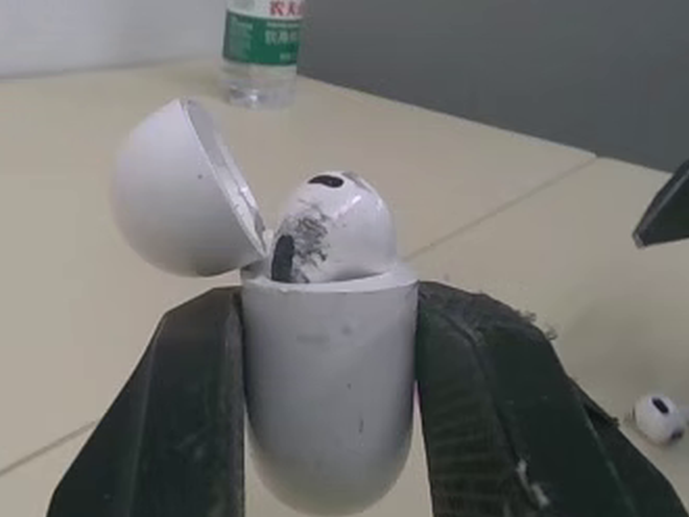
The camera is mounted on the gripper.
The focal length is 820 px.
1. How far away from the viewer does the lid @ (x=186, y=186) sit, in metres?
It's 0.09 m away.
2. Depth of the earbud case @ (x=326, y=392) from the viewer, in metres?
I'd estimate 0.09 m.
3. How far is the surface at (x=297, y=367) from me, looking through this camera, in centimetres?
Approximately 9 cm.
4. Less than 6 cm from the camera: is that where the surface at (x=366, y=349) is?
No.
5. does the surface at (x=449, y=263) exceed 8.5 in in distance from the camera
Yes.
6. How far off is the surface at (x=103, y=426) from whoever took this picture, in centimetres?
The camera is 7 cm from the surface at (x=103, y=426).
